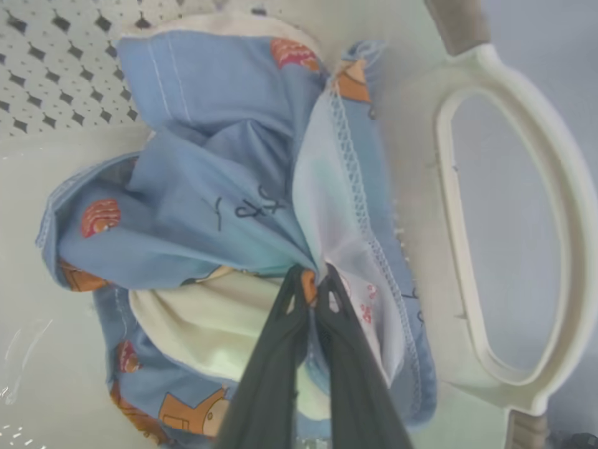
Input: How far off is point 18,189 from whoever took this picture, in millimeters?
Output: ~178 millimeters
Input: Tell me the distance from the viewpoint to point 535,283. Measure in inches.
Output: ~12.1 inches
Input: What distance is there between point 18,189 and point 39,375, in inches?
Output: ~4.4 inches
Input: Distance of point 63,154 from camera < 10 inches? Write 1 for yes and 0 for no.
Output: 1
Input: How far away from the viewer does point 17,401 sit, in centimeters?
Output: ~18.6 centimeters
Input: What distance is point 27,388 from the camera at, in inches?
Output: ~7.4 inches
